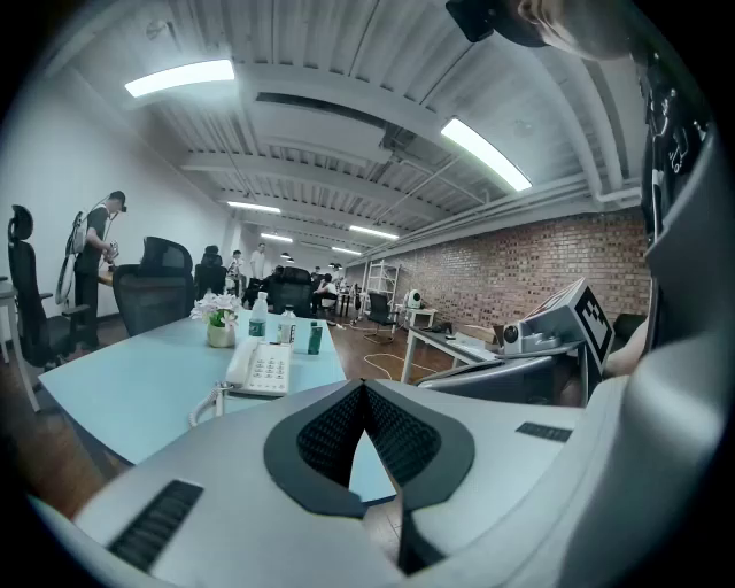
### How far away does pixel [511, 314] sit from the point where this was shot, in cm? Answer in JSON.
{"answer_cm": 228.5}

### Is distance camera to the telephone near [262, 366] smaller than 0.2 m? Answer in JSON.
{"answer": false}

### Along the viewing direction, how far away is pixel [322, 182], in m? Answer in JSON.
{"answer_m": 2.647}

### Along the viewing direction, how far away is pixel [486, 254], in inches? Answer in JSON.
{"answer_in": 112.2}

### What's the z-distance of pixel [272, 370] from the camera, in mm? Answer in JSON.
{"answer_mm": 425}

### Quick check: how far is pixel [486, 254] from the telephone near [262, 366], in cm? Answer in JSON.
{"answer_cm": 364.0}

